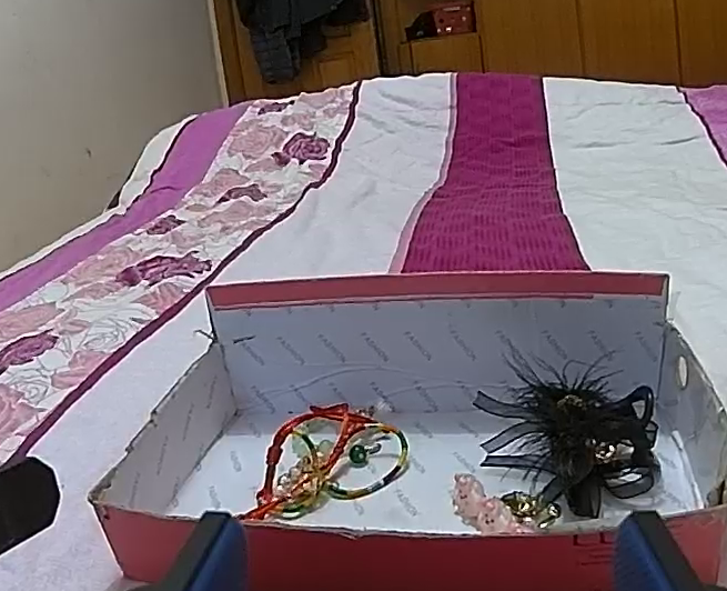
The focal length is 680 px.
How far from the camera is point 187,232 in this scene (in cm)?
90.7

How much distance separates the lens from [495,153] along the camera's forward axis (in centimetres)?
114.2

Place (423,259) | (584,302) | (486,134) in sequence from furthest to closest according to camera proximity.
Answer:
(486,134) > (423,259) > (584,302)

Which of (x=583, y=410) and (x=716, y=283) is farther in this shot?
(x=716, y=283)

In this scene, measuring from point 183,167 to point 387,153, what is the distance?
0.412 metres

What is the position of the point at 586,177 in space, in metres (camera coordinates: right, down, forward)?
(0.326, -0.178, 0.958)

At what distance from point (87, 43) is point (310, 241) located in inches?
82.76

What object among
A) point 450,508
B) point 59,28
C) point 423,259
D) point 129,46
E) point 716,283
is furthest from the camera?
point 129,46

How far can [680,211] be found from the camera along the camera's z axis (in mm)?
711

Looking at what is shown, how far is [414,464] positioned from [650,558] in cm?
26.7

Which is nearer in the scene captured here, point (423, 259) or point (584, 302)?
point (584, 302)

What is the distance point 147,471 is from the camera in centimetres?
33.1

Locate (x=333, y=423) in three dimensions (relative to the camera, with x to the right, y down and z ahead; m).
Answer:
(-0.018, 0.077, 0.405)

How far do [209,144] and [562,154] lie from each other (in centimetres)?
70.0

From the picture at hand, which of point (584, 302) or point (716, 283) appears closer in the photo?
point (584, 302)

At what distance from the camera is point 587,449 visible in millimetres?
297

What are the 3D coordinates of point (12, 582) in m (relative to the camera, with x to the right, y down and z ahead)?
(-0.183, 0.141, 0.292)

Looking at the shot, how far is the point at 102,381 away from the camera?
0.500 m

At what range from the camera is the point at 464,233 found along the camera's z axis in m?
0.722

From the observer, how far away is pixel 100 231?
3.539ft

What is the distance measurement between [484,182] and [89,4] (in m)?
2.106

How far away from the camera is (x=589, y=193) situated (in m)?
0.847

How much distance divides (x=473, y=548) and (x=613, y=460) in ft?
0.324
